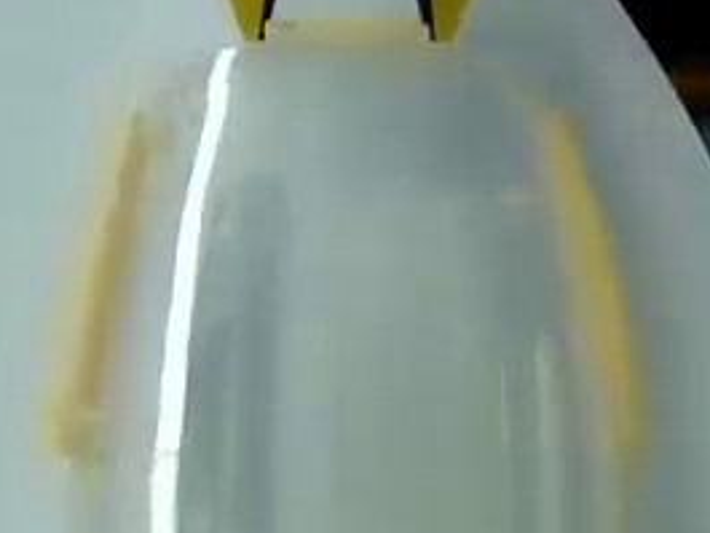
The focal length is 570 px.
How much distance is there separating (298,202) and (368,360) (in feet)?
0.27

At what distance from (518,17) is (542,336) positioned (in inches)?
9.93

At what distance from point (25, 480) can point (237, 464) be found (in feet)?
0.31

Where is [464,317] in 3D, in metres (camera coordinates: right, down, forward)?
(0.043, 0.019, 0.218)

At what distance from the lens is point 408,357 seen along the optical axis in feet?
0.68

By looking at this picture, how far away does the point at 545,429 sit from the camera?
0.652ft

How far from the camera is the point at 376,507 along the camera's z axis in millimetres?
172

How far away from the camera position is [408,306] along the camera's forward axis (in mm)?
220

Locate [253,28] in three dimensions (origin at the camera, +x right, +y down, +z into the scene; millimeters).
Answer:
(-38, -95, 205)

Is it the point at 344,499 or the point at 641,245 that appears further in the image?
the point at 641,245

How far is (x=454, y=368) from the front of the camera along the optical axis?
207 mm

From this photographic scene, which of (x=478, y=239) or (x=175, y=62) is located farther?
(x=175, y=62)

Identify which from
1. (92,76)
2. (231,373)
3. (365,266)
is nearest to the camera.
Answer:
(231,373)

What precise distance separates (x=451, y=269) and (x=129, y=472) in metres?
0.15

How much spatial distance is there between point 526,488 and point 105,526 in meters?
0.15

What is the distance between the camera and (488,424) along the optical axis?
0.649 feet

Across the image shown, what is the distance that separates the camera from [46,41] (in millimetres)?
343

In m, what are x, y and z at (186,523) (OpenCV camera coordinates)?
(-0.055, 0.081, 0.163)

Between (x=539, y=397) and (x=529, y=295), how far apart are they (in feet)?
0.14

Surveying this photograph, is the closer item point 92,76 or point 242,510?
point 242,510

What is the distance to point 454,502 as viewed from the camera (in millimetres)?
181

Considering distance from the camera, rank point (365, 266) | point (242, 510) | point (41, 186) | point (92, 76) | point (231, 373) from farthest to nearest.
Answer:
point (92, 76), point (41, 186), point (365, 266), point (231, 373), point (242, 510)

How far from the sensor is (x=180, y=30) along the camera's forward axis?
1.105 feet
